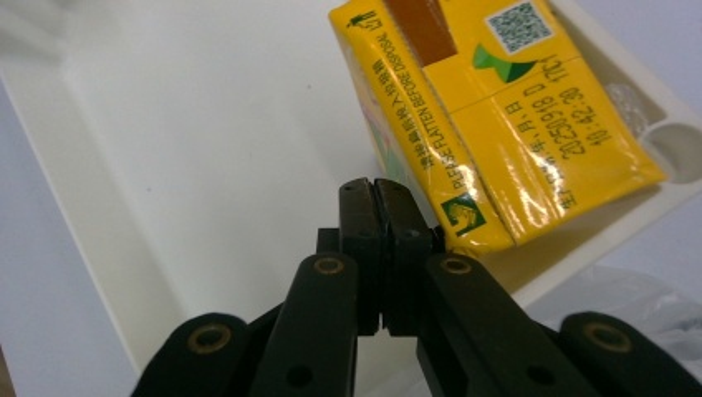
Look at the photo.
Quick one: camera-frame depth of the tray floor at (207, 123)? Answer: 8.0 in.
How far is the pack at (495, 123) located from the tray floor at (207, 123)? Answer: 6.5 in.
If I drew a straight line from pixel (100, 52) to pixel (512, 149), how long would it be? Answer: 10.1 in.
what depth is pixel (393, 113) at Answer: 3.8 in.
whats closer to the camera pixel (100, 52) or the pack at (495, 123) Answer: The pack at (495, 123).
